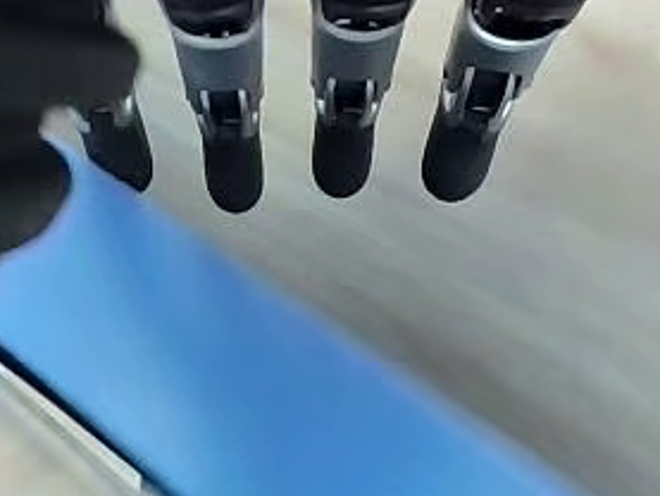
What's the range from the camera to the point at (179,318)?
~5.8 inches
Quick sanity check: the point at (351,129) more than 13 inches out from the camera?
No
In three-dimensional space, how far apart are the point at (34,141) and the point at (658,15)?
~6.9 inches
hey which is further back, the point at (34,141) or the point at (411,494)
The point at (411,494)
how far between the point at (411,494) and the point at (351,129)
~3.2 inches
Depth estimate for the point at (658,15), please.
~7.9 inches
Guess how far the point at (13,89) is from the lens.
~2.1 inches
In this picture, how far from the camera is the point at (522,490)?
~4.8 inches
